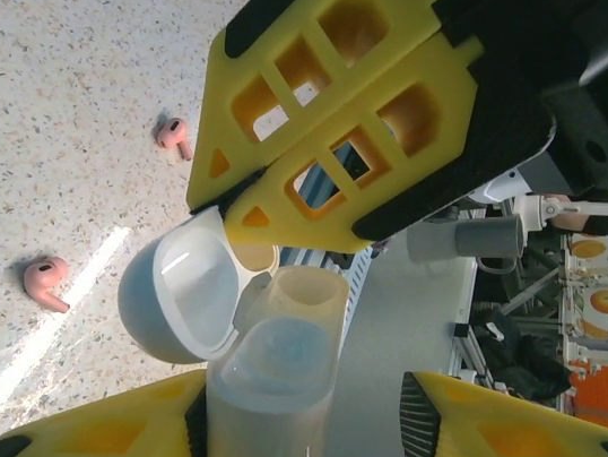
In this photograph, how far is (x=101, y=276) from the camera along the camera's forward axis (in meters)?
0.264

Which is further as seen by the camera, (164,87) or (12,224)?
(164,87)

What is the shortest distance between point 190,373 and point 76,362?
0.206 meters

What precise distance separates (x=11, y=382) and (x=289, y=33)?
0.766 ft

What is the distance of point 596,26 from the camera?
6.5 centimetres

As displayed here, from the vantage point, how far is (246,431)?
0.208 feet

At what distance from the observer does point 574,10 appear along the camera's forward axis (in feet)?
0.212

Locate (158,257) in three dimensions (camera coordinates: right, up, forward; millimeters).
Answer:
(-23, -5, 69)

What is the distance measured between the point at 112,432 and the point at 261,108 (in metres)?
0.065

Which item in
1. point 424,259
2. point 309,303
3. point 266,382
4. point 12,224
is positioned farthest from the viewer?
point 424,259

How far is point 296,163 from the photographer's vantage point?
0.282 ft

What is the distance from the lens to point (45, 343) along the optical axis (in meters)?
0.236

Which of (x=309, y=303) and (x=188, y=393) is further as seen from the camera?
(x=309, y=303)

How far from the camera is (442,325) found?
0.795 metres

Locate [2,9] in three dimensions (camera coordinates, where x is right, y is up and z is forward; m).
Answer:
(-0.155, 0.112, 0.226)

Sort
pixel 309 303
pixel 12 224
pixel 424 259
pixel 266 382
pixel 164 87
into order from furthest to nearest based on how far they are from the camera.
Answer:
pixel 424 259, pixel 164 87, pixel 12 224, pixel 309 303, pixel 266 382

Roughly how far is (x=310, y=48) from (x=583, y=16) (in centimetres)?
4.3

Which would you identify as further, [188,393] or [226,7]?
[226,7]

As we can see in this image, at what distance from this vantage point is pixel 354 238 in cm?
8.7

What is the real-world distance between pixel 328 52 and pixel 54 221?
21.9cm

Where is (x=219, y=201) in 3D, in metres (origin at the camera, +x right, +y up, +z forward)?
(-0.018, 0.006, 0.093)

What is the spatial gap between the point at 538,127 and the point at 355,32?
37 millimetres

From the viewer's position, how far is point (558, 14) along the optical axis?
0.214 feet
